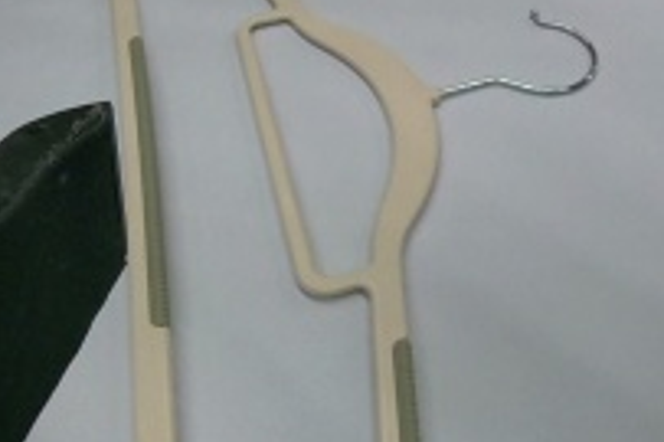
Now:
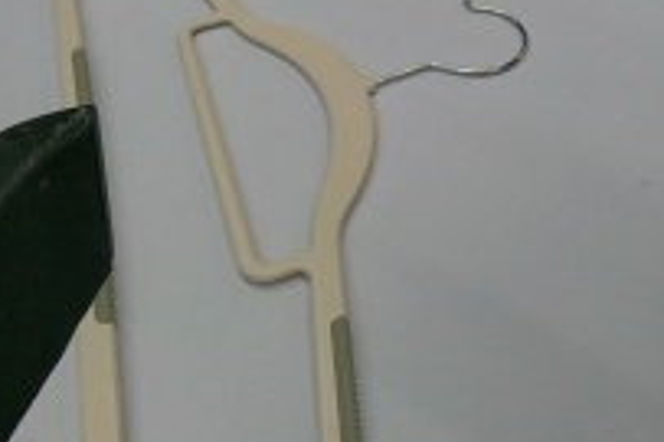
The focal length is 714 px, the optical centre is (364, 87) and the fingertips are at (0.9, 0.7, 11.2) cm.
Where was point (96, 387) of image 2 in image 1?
[150, 394]
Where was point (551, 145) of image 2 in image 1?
[620, 173]
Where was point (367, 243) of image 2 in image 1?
[429, 263]
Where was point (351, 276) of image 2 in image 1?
[413, 297]
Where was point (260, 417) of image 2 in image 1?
[317, 438]
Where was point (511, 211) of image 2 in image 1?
[579, 239]
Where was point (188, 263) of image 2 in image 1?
[245, 271]
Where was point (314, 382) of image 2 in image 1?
[373, 406]
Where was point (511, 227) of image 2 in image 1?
[579, 257]
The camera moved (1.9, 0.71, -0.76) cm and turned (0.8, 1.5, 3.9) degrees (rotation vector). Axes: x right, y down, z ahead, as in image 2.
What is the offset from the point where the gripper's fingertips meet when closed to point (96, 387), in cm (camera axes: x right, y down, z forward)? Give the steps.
In image 1: (150, 394)
Lens distortion: small
Without the rotation = (150, 394) rotated by (-0.8, -1.5, -3.9) degrees = (150, 423)
Shift in x = 150 - 96 = 54 px
Pixels from centre = 150 - 364 = -214 px
Depth = (focal length × move right - pixels from centre × move ahead) / shift = (714 × 1.9 - (-214) × (-0.76)) / 54 = (1356.6 - 162.64) / 54 = 1193.96 / 54 = 22.1 cm
Right of the camera = (x - centre x) × depth / focal length = (96 - 364) × 22.1 / 714 = -8.3 cm
Down from the camera = (y - centre y) × depth / focal length = (387 - 87) × 22.1 / 714 = 9.3 cm
Offset = (right, down, depth) - fingertips = (-8.3, 9.3, 22.1) - (0.9, 0.7, 11.2) = (-9.2, 8.6, 10.9) cm
If I closed now, would that point be between the fingertips? no
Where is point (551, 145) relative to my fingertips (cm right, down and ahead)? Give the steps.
In image 1: (620, 173)
Lens distortion: small
Without the rotation = (620, 173) rotated by (-0.8, -1.5, -3.9) degrees = (605, 165)
Shift in x = 605 - 551 = 54 px
Pixels from centre = 605 - 364 = 241 px
Depth = (focal length × move right - pixels from centre × move ahead) / shift = (714 × 1.9 - 241 × (-0.76)) / 54 = (1356.6 - (-183.16)) / 54 = 1539.76 / 54 = 28.5 cm
Right of the camera = (x - centre x) × depth / focal length = (551 - 364) × 28.5 / 714 = 7.5 cm
Down from the camera = (y - centre y) × depth / focal length = (145 - 87) × 28.5 / 714 = 2.3 cm
Offset = (right, down, depth) - fingertips = (7.5, 2.3, 28.5) - (0.9, 0.7, 11.2) = (6.6, 1.6, 17.3) cm
If I closed now, would that point be between the fingertips? no
